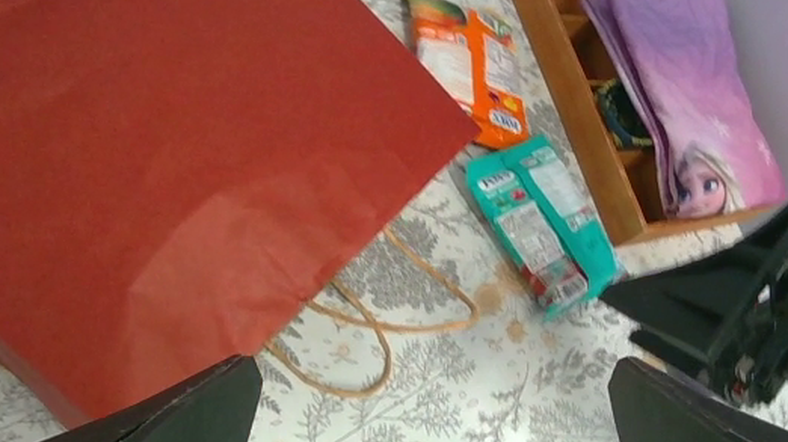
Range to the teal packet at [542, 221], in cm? 56.2 cm.
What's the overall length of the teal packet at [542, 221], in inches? 6.7 in.
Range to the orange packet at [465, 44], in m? 0.584 m.
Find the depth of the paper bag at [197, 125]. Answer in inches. 12.6 in.
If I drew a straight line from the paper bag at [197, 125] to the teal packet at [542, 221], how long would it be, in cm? 33.3 cm.
